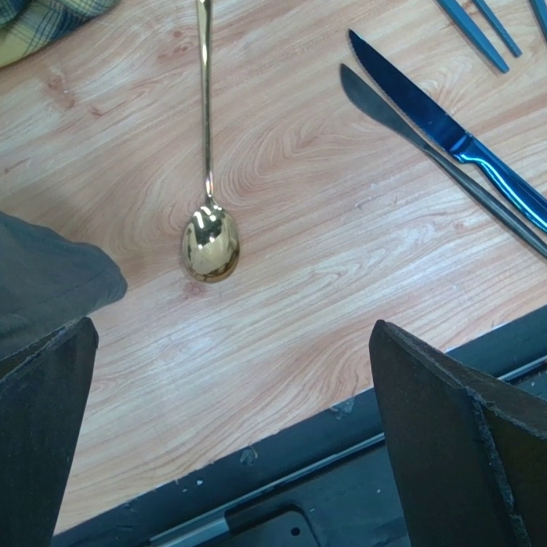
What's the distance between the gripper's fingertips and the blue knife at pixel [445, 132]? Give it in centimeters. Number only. 26.3
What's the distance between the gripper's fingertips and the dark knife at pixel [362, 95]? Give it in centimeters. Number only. 25.6
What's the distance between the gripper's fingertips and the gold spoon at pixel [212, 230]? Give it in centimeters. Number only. 20.3
